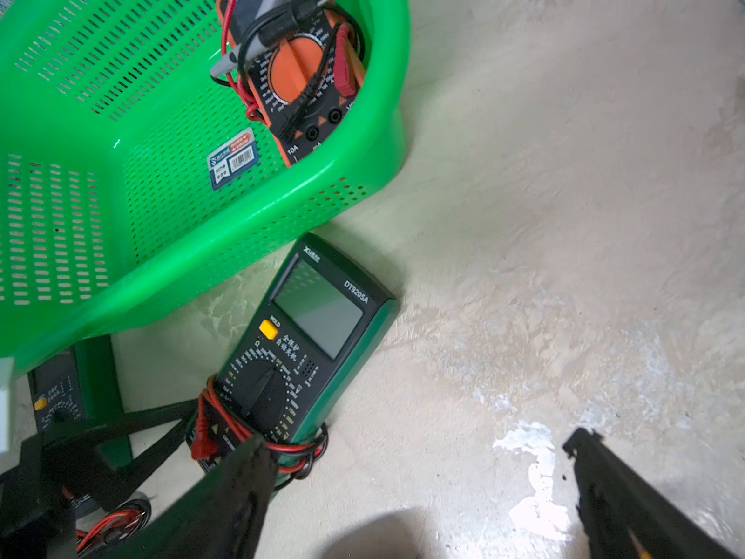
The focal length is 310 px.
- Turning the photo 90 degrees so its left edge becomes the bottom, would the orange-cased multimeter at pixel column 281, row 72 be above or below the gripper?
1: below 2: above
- 1
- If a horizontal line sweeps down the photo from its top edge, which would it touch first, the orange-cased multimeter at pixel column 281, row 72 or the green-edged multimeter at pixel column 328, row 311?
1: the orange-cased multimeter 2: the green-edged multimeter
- 1
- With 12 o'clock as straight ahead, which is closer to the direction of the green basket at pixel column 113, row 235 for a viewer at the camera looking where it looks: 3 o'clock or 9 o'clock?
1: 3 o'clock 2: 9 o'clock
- 2
